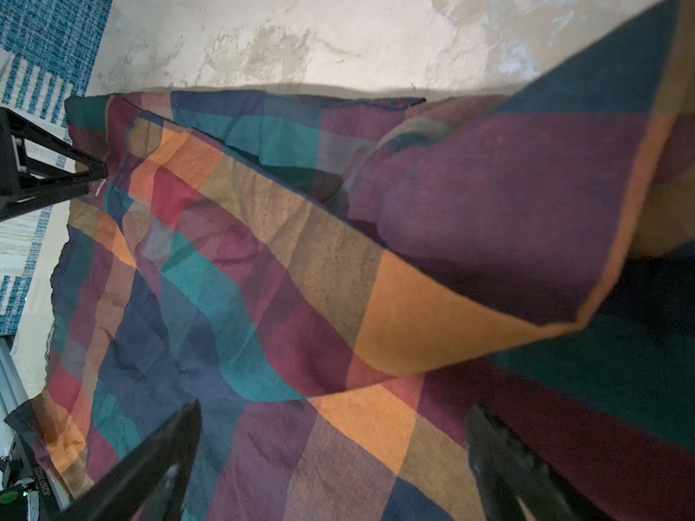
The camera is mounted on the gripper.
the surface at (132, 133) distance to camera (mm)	270
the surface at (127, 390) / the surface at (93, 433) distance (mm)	68
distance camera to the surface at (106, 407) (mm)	259
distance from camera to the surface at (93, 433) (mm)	266
